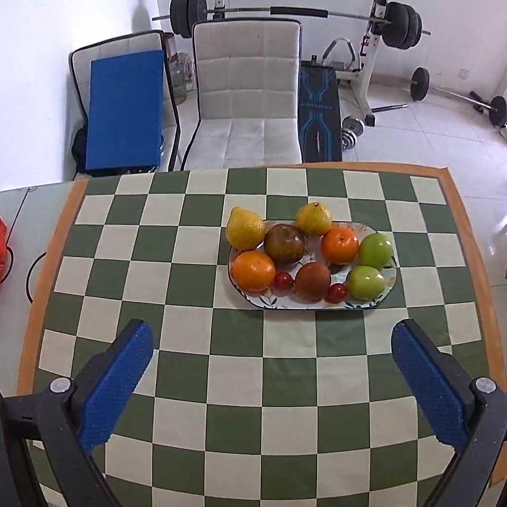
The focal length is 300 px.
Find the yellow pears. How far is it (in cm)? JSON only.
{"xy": [245, 228], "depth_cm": 44.3}
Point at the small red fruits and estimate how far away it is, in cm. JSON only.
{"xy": [282, 280], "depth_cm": 45.3}
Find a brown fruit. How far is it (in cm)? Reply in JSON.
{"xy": [311, 280], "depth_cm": 43.0}
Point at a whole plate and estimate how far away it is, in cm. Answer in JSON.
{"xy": [367, 304], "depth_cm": 44.1}
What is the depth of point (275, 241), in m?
0.457
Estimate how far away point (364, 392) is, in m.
0.394
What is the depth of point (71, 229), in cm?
52.8
